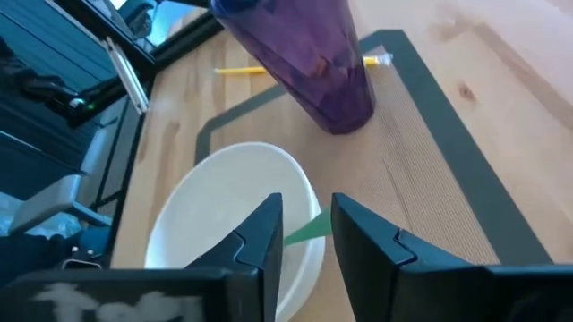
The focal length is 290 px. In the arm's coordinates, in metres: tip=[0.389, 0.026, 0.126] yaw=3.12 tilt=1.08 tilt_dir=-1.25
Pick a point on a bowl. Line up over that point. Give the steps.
Bowl: pixel (249, 170)
Spot straight below the gripper: (404, 282)
Offset right in the image ≈ -0.094 m
Offset up in the image ≈ 0.089 m
Image right, in the arm's axes = (cos(yaw), sin(yaw)) = (cos(3.12), sin(3.12)) = (-1.000, 0.022)
Image up, in the arm's axes = (-sin(yaw), cos(yaw)) = (-0.022, -1.000)
Move = offset right × image right + offset up × image up = -0.094 × (-1.000, 0.022) + 0.089 × (-0.022, -1.000) = (0.092, -0.091) m
Target = tip + move = (0.389, 0.026) + (0.092, -0.091) = (0.481, -0.065) m
Distance to move = √(0.092² + (-0.091)²) = 0.129 m
Lined up before the move (within 0.02 m)? 0.129 ≥ 0.02, so no
